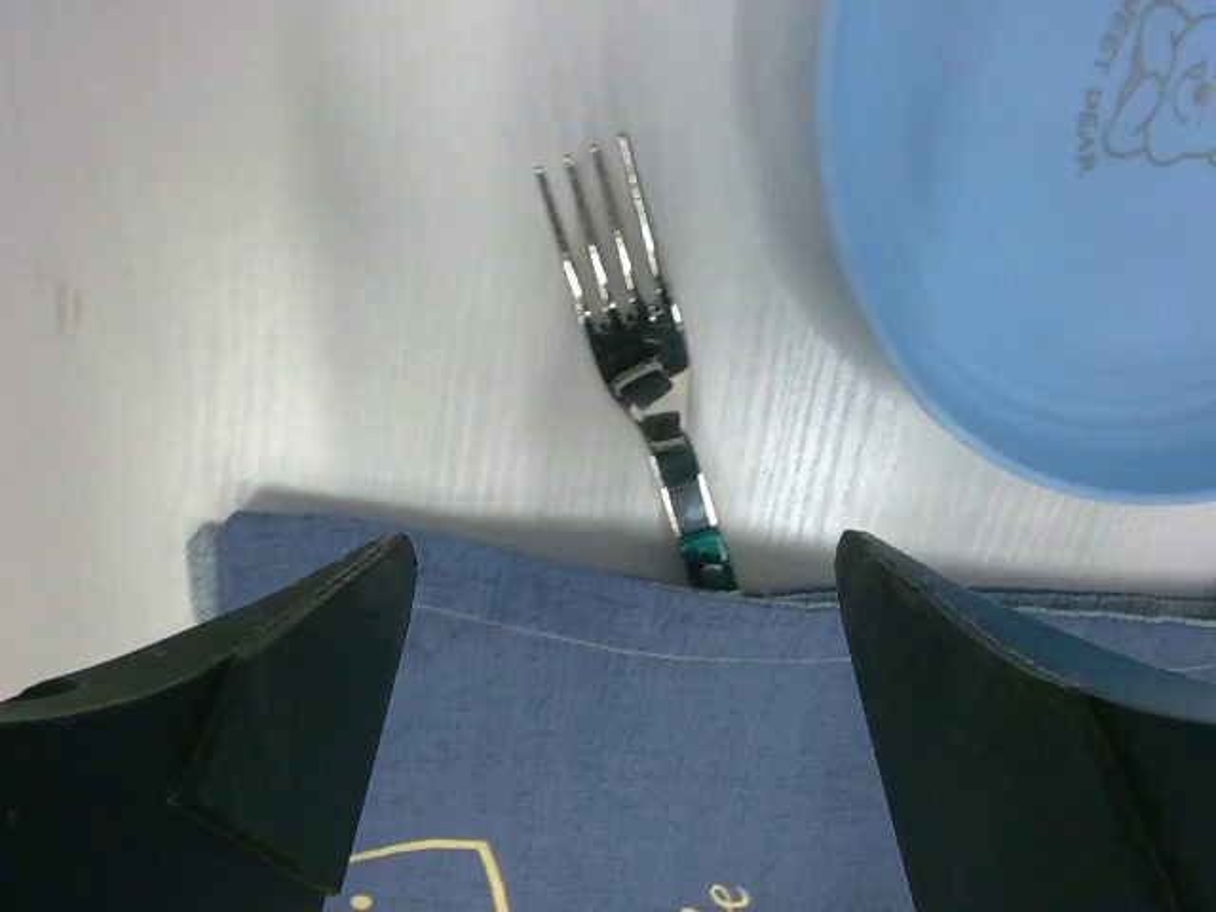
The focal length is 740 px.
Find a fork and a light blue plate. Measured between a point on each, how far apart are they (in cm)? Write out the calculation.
Fork: at (635, 337), depth ≈ 18.7 cm
Light blue plate: at (1019, 147), depth ≈ 17.6 cm
Offset in the image plane ≈ 10.2 cm
Depth offset = 18.7 - 17.6 = 1.1 cm
Distance = √(offset in the image plane² + depth offset²) = √(10.2² + 1.1²) = 10.3 cm
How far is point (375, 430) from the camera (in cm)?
19.1
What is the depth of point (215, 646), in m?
0.089
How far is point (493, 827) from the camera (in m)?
0.232
